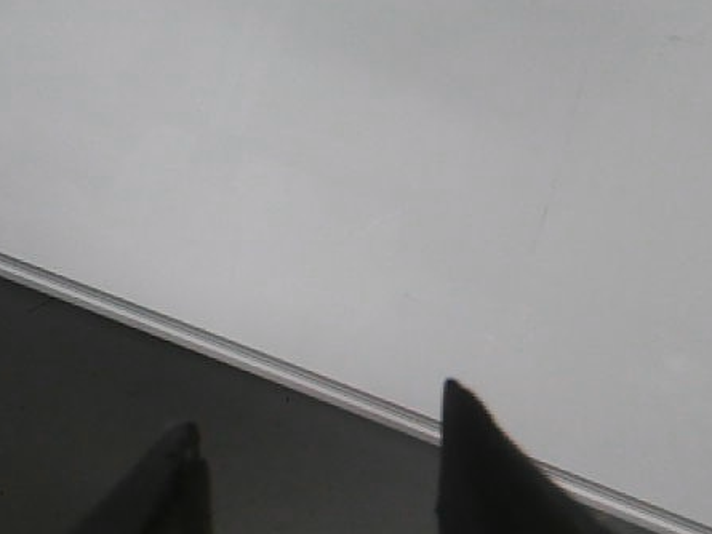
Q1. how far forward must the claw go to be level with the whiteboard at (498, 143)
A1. 26 centimeters

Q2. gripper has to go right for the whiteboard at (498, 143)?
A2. yes

